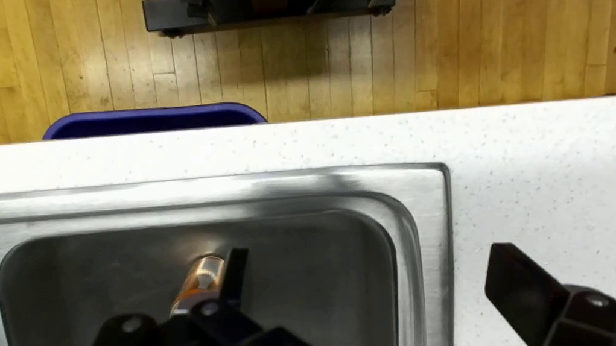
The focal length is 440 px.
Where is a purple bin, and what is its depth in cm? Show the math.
Pixel: (155, 119)
Endpoints: (48, 128), (257, 111)
Apparent size = √((257 - 48)² + (128 - 111)²) = 210 px
Actual size ≈ 33.0 cm
Distance = focal length · actual size / apparent size = 440 · 33.0 / 210 = 69.1 cm
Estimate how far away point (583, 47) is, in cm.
124.9
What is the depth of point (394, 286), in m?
0.407
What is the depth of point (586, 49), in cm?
125.1
